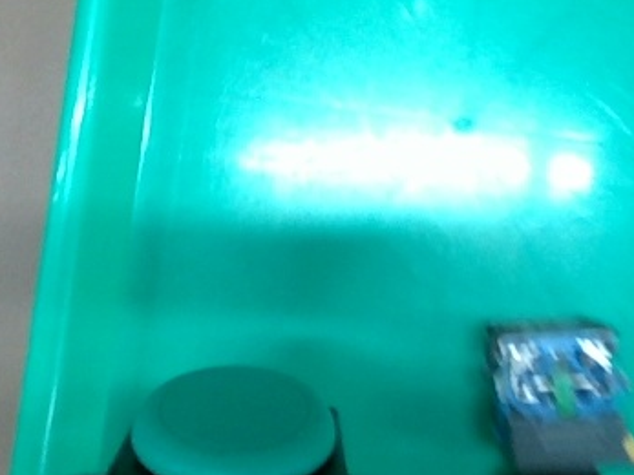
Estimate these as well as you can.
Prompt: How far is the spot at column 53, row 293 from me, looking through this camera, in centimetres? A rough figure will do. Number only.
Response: 22

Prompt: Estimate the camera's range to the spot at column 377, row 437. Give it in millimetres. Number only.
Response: 240

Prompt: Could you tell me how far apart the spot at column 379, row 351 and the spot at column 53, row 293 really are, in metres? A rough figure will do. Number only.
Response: 0.11

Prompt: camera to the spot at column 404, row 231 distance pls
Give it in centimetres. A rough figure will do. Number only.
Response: 24

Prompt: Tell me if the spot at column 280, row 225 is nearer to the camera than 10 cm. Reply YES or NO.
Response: NO.

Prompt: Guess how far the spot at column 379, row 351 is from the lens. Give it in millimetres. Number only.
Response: 239

